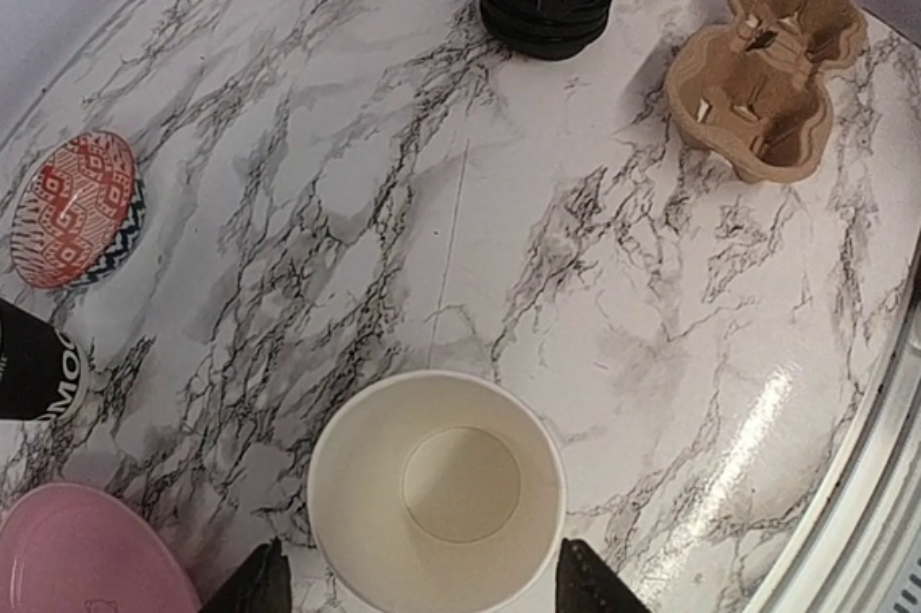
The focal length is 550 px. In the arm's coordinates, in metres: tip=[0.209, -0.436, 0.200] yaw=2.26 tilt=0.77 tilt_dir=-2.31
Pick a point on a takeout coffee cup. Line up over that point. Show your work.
Takeout coffee cup: at (436, 477)
Where the gripper would land: (474, 506)
Offset right in the picture ≈ -0.020 m
Offset up in the picture ≈ 0.015 m
Picture right, in the arm's axes = (cos(yaw), sin(yaw)) = (cos(2.26), sin(2.26)) = (-0.636, 0.772)
Picture up, in the arm's axes = (-sin(yaw), cos(yaw)) = (-0.772, -0.636)
Move = offset right × picture right + offset up × picture up = -0.020 × (-0.636, 0.772) + 0.015 × (-0.772, -0.636) = (0.001, -0.025) m
Target = tip + move = (0.209, -0.436) + (0.001, -0.025) = (0.210, -0.461) m
Distance to move = √(0.001² + (-0.025)²) = 0.025 m
Lined up already (within 0.02 m)? 0.025 ≥ 0.02, so no
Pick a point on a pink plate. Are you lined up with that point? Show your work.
Pink plate: at (88, 587)
Where the gripper would land: (474, 506)
Offset right in the picture ≈ -0.252 m
Offset up in the picture ≈ -0.073 m
Picture right, in the arm's axes = (cos(yaw), sin(yaw)) = (cos(2.26), sin(2.26)) = (-0.636, 0.772)
Picture up, in the arm's axes = (-sin(yaw), cos(yaw)) = (-0.772, -0.636)
Move = offset right × picture right + offset up × picture up = -0.252 × (-0.636, 0.772) + (-0.073) × (-0.772, -0.636) = (0.217, -0.148) m
Target = tip + move = (0.209, -0.436) + (0.217, -0.148) = (0.426, -0.584) m
Distance to move = √(0.217² + (-0.148)²) = 0.263 m
Lined up (within 0.02 m)? 0.263 ≥ 0.02, so no
